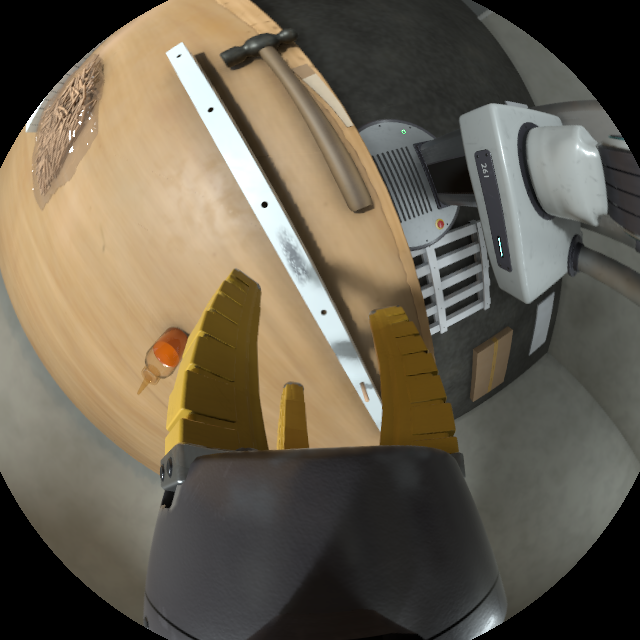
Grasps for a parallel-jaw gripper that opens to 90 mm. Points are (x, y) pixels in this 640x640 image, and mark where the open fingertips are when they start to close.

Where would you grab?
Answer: [[288, 116], [323, 100]]

